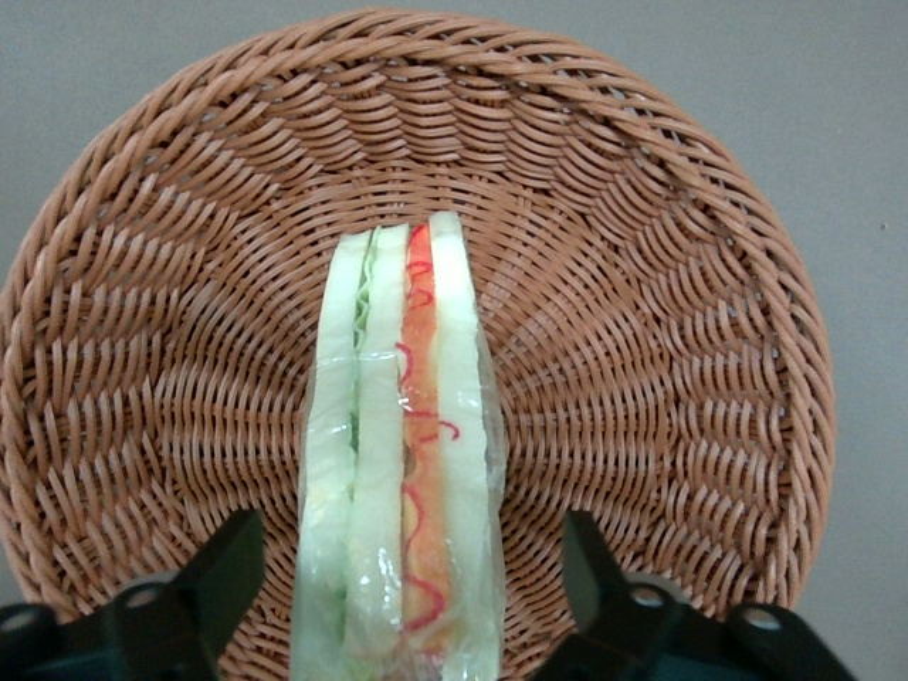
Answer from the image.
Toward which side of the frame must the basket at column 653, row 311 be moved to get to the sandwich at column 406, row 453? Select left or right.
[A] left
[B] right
[A] left

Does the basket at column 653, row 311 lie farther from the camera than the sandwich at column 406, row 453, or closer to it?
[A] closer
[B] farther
[B] farther

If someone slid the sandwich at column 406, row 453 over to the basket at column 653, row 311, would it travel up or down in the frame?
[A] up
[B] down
[A] up

